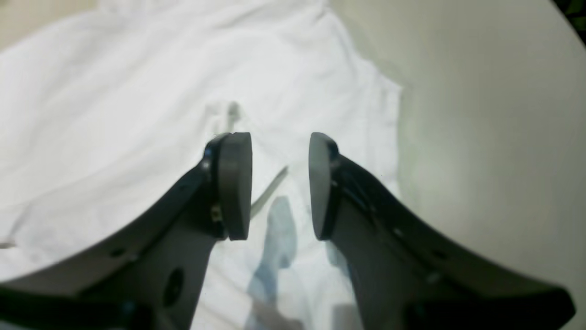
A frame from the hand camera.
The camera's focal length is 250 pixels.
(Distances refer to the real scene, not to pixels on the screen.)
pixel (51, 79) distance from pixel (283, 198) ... 0.288 m
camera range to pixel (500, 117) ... 0.202 m
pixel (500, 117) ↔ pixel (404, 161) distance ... 0.088 m
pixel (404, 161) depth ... 0.196 m
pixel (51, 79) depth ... 0.267 m
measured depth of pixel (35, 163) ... 0.233 m
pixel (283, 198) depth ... 0.197 m
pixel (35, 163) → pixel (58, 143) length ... 0.028 m
